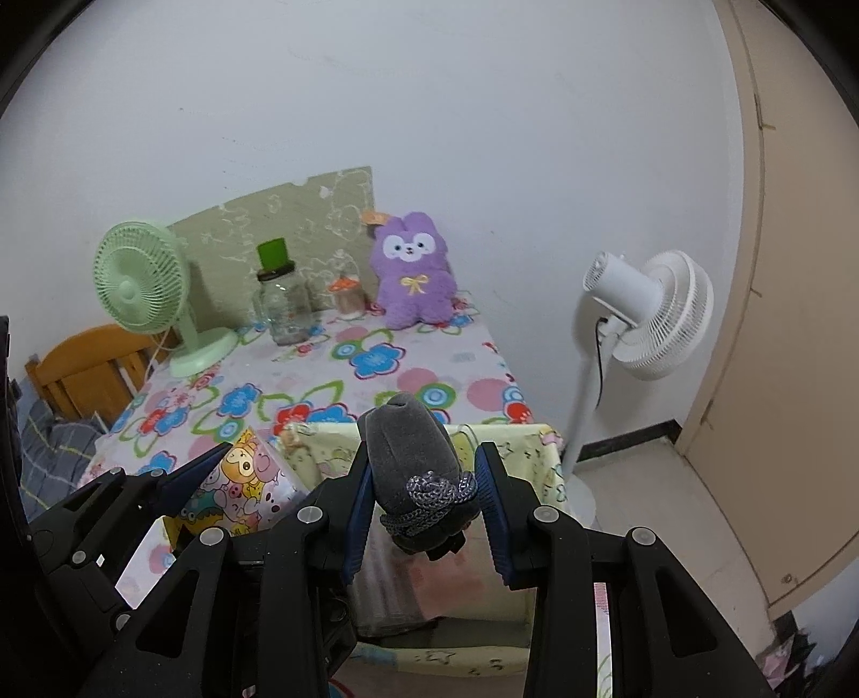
- Can you tell me which is farther away, the grey plush pouch at (424,493) or the green desk fan at (150,291)? Answer in JSON.
- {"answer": "green desk fan"}
- How wide is the purple plush bunny at (409,255) from the gripper's point of view? (in centimeters) No need to be exact. Answer in JSON.
- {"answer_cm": 12}
